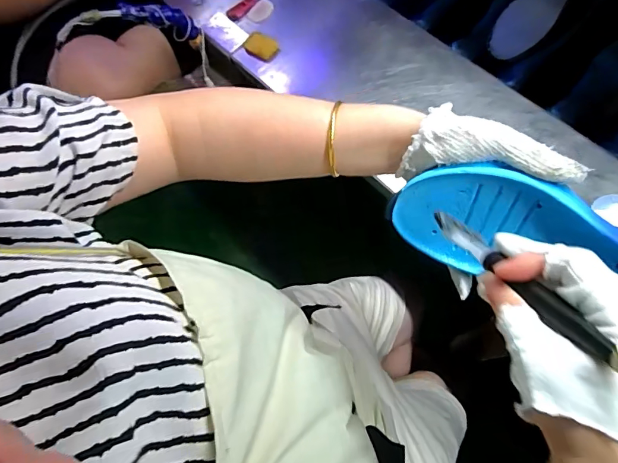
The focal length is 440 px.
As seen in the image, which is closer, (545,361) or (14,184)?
(545,361)

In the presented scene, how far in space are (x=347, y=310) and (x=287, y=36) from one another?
458mm

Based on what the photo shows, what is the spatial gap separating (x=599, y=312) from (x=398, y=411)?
39.0cm

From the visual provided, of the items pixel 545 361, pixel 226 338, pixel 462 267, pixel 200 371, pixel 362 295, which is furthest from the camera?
pixel 362 295

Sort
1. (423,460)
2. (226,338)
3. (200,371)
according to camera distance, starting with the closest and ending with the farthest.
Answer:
(200,371) → (226,338) → (423,460)

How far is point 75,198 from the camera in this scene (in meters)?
0.292

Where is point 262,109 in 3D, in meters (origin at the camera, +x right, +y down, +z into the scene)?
(-0.033, -0.096, 0.351)

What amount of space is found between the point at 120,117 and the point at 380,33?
496 millimetres

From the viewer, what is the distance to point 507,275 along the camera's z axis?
247 mm

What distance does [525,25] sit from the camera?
0.662m

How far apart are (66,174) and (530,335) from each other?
0.918 ft

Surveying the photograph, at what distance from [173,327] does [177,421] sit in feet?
0.144

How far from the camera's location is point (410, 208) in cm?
34.0

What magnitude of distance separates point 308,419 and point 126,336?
0.125 metres

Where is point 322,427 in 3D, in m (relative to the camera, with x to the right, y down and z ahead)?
(0.011, 0.121, 0.281)

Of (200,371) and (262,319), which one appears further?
(262,319)

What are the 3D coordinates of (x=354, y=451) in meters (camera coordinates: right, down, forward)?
(0.031, 0.143, 0.292)

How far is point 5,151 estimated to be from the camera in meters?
0.258

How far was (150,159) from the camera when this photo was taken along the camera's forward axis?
360mm

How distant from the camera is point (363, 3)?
0.720m

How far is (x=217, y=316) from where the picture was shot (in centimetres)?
26.7

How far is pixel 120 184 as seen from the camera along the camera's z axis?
0.322 m

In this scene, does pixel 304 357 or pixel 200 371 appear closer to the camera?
pixel 200 371
